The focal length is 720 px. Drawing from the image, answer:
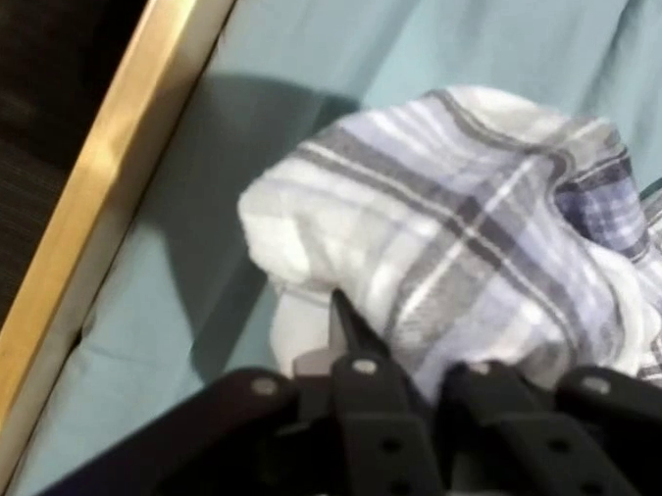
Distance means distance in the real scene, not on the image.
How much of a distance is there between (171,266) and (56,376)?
9.9 cm

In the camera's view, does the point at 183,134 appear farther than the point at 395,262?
Yes

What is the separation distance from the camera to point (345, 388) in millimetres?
121

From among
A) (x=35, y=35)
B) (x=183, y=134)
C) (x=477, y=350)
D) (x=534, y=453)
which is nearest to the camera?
(x=534, y=453)

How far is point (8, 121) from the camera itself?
1135mm

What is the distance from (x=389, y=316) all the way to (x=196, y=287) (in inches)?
12.36

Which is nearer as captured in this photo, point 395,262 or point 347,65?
point 395,262

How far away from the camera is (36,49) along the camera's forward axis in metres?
1.121

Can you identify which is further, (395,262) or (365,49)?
(365,49)

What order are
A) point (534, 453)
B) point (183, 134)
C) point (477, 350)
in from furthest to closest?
point (183, 134)
point (477, 350)
point (534, 453)

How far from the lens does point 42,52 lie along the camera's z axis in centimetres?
112.3

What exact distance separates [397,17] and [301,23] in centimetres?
5.7

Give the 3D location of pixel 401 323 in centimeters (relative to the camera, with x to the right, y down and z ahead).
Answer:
(1.3, 1.5, 14.2)

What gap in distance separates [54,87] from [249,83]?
2.702ft

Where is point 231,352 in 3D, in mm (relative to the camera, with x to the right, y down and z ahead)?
(-64, 67, 458)

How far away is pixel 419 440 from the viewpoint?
101 millimetres

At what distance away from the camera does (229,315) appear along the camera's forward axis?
1.482 ft

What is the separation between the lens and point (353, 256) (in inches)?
5.99

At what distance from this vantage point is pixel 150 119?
0.325m

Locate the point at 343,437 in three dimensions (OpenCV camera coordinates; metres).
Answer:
(0.002, 0.027, 0.101)

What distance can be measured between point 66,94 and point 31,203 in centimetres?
19.0

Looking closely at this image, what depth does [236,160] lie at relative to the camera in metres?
0.437

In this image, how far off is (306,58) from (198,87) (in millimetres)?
67
